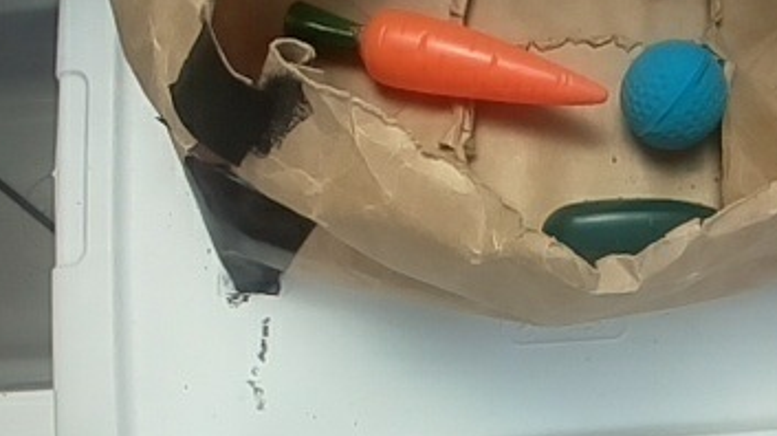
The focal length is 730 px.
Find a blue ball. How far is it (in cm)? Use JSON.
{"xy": [672, 89], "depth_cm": 25.9}
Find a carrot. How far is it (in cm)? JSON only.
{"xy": [412, 51], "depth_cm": 26.9}
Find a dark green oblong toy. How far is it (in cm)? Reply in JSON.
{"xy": [595, 227], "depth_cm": 26.5}
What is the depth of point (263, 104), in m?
0.17
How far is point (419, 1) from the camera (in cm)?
29.3
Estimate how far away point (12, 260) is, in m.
0.33
